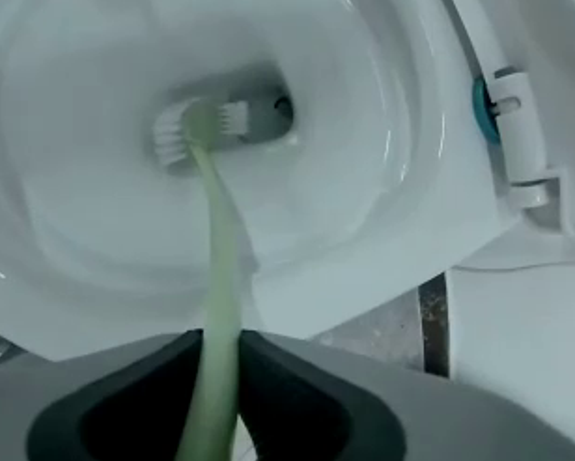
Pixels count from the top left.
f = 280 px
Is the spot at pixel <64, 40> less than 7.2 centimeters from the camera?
No
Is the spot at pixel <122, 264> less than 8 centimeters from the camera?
No
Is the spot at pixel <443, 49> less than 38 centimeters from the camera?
Yes
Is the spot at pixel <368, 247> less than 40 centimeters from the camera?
Yes
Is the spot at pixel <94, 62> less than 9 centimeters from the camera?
No
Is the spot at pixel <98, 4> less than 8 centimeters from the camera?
No
